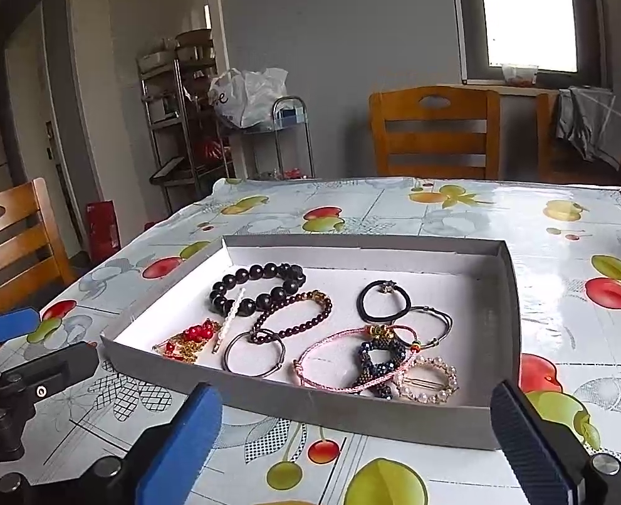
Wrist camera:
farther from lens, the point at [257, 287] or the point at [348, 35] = point at [348, 35]
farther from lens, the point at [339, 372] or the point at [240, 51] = point at [240, 51]
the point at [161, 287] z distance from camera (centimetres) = 35
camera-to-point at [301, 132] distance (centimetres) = 139
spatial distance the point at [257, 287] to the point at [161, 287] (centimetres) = 10
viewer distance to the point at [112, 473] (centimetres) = 7
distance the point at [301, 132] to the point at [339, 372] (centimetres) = 126
